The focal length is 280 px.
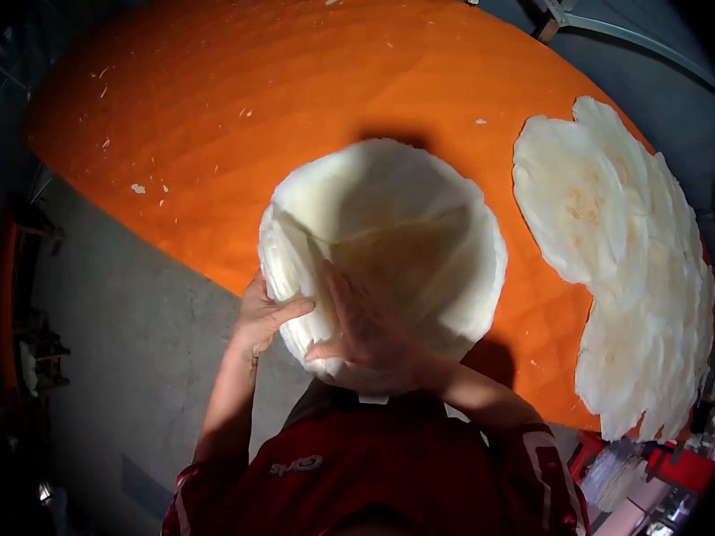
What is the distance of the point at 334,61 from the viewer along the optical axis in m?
0.449

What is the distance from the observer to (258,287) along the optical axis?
0.320m

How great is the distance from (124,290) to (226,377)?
159.8 cm

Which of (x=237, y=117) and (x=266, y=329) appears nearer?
(x=266, y=329)

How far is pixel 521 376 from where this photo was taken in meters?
0.439

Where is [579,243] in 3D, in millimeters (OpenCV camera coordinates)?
(479, -52, 445)

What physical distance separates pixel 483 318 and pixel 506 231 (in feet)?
0.544

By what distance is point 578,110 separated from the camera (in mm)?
462

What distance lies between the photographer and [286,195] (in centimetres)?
38.2

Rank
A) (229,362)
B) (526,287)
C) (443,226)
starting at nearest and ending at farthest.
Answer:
(229,362) → (443,226) → (526,287)

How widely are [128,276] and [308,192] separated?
157.8cm

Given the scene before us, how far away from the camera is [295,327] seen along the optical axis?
0.325 meters

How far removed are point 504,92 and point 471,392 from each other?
613 mm

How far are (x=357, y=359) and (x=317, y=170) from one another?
0.278 meters

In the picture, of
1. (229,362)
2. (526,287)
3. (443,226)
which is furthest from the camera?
(526,287)

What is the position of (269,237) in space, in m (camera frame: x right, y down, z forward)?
(-0.118, -0.041, 0.354)

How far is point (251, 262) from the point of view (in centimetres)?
41.3

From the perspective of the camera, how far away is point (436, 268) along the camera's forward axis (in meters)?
0.391

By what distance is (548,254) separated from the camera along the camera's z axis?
0.442 m

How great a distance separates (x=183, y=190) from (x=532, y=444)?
2.166 feet

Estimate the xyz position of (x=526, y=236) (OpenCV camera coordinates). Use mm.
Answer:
(317, -59, 442)

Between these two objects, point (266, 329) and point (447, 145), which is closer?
point (266, 329)
